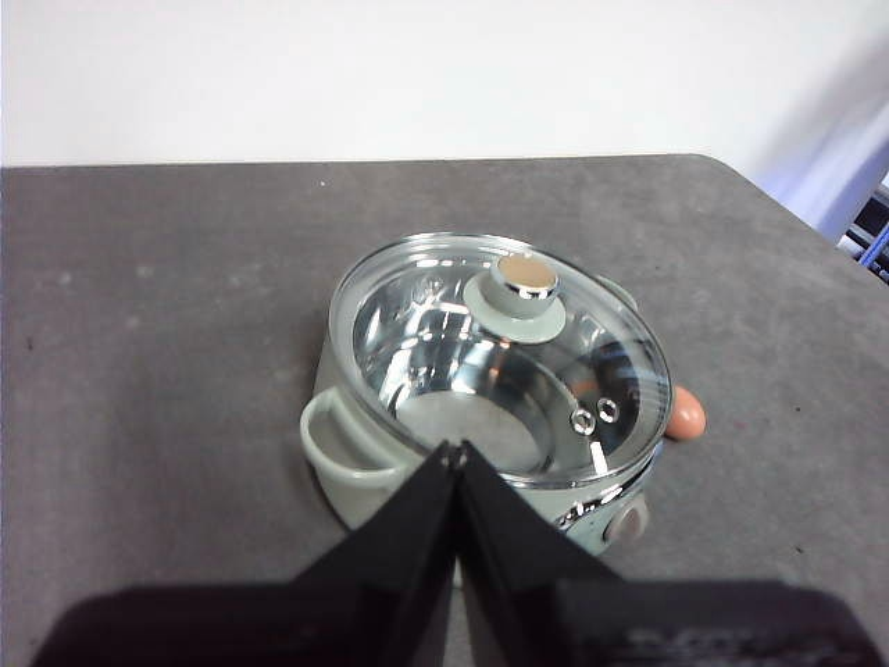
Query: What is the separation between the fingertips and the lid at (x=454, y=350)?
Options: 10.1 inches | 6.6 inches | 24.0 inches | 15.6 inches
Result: 15.6 inches
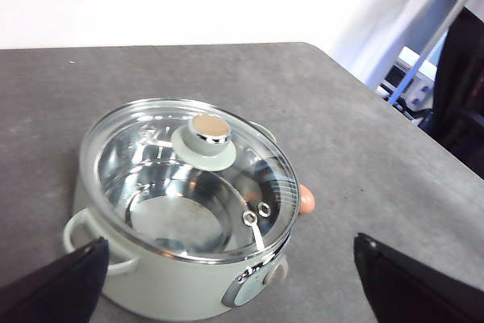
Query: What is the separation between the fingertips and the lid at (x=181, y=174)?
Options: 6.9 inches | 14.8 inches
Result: 14.8 inches
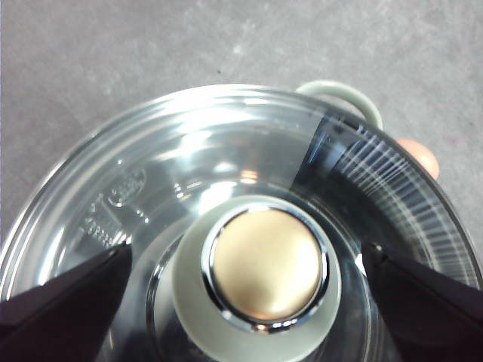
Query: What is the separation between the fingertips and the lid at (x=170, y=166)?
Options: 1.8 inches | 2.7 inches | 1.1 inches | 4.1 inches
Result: 4.1 inches
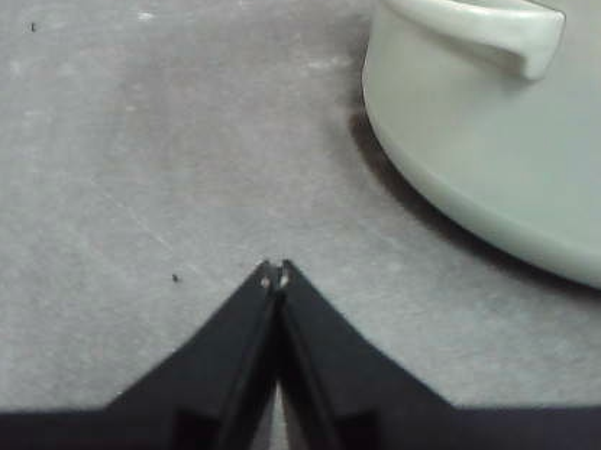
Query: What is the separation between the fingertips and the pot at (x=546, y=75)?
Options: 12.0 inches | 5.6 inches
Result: 5.6 inches
